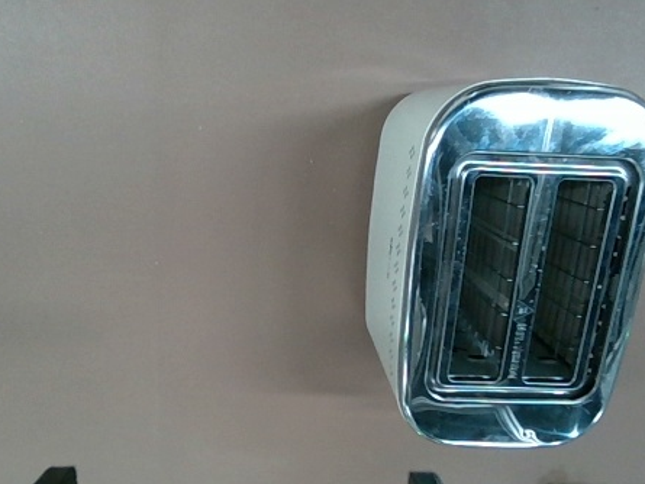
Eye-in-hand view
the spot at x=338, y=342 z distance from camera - 0.561 m
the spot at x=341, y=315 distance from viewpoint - 0.555 m
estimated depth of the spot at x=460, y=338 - 0.413 m
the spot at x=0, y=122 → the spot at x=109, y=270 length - 0.162 m
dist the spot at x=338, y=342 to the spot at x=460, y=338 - 0.173 m
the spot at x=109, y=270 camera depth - 0.525 m
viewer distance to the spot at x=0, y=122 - 0.487 m
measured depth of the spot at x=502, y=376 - 0.386 m
